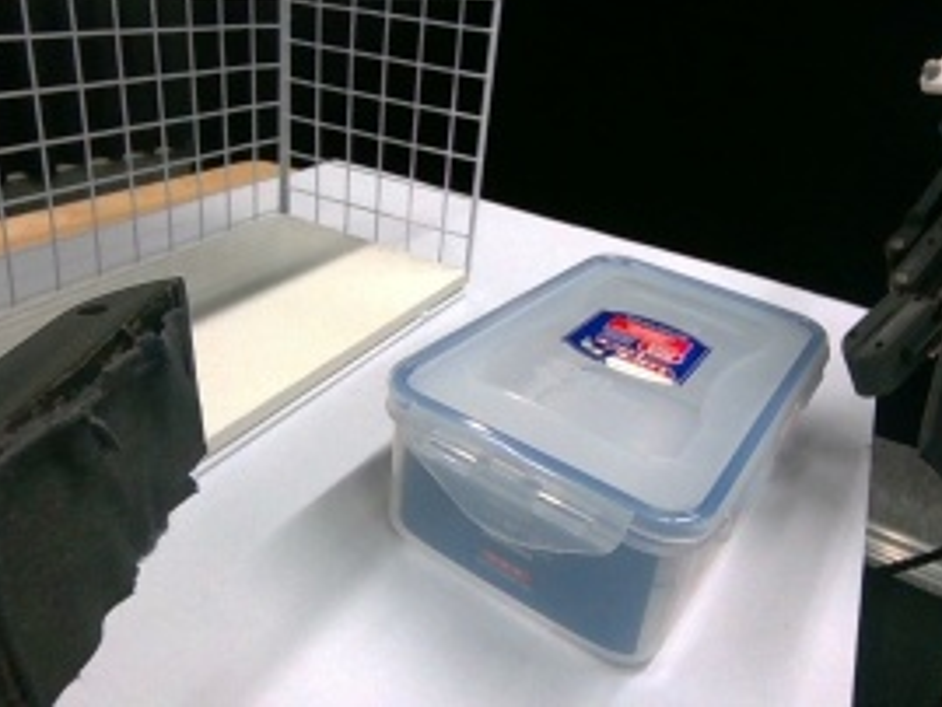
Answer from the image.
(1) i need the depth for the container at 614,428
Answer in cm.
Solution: approximately 25.7 cm
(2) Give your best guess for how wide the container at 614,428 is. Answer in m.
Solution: approximately 0.123 m
